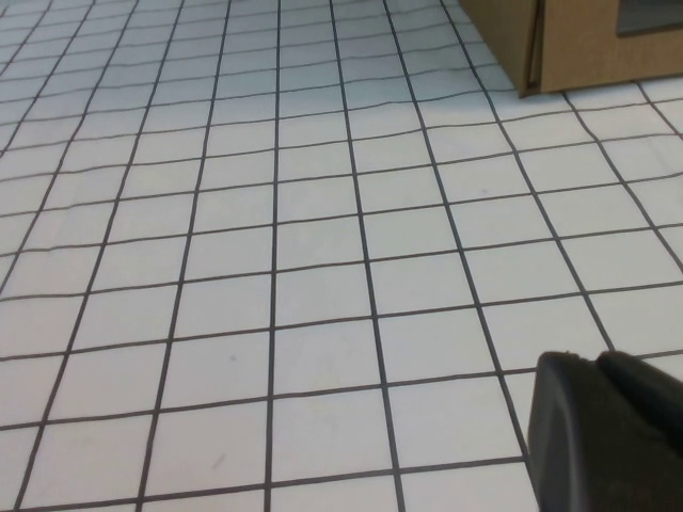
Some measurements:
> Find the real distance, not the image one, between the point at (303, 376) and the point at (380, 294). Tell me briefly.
Roughly 5.8 cm in a straight line.
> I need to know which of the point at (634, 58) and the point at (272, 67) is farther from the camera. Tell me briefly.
It's the point at (272, 67).
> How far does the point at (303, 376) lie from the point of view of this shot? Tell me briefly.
28.1 cm from the camera.
